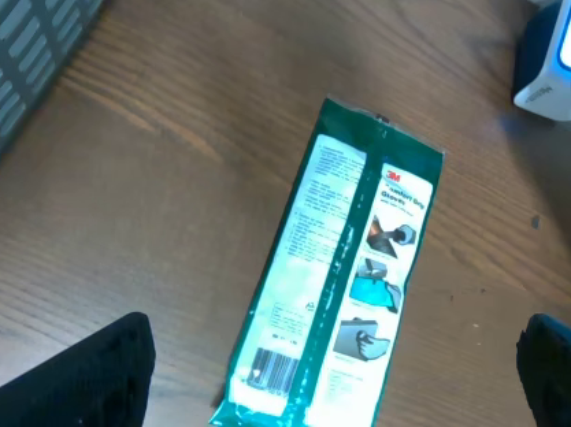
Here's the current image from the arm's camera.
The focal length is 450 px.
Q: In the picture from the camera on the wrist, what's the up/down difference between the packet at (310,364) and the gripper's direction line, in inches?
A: down: 9.0
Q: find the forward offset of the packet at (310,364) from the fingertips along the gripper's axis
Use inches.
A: 7.7
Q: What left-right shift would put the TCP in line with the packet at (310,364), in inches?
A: left: 0.7
